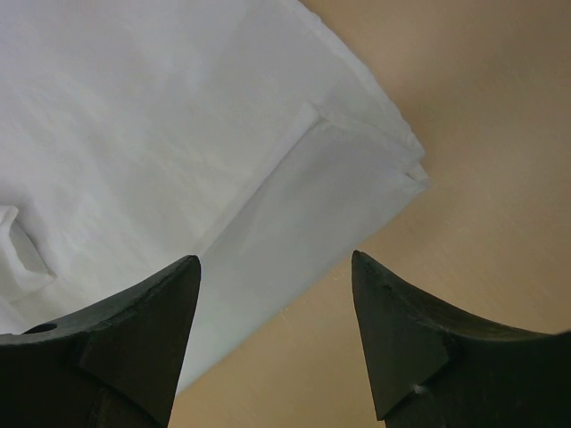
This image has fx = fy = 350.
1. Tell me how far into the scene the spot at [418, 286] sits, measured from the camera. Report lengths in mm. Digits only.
228
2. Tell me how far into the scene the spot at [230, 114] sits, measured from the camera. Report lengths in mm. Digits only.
222
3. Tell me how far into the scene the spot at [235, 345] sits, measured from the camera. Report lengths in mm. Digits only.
265
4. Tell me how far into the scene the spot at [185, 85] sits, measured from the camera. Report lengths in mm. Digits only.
221
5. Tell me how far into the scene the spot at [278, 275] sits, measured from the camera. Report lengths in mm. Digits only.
245
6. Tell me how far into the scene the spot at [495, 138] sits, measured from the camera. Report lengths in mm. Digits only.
199
